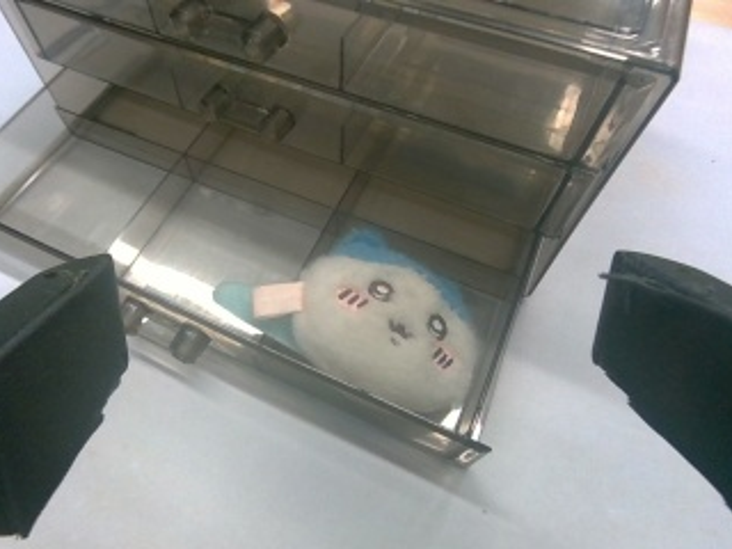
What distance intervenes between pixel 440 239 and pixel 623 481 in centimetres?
10.6

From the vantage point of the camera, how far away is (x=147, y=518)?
152mm

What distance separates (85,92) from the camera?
0.746 ft

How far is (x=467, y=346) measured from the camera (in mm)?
162

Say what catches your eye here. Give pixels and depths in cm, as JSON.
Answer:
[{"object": "small handle", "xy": [177, 332], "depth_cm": 16.6}, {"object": "drawer", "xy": [46, 195], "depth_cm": 21.3}]

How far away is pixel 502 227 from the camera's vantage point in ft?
0.69

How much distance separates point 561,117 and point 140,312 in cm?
14.5

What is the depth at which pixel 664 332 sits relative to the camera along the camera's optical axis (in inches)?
3.14

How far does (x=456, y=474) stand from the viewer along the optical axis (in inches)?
6.50

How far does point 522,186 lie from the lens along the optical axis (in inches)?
6.17

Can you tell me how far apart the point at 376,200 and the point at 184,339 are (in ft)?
0.33

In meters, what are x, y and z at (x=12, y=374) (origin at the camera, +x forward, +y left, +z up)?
(0.057, 0.044, -0.012)

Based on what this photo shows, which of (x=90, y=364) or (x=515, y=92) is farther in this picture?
(x=515, y=92)

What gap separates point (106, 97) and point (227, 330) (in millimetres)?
162

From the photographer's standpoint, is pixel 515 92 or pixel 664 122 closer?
pixel 515 92

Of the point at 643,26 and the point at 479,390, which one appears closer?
the point at 643,26

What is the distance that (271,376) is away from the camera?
0.17m

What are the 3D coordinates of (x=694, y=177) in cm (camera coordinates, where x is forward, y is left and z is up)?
(24.1, -15.0, 4.5)
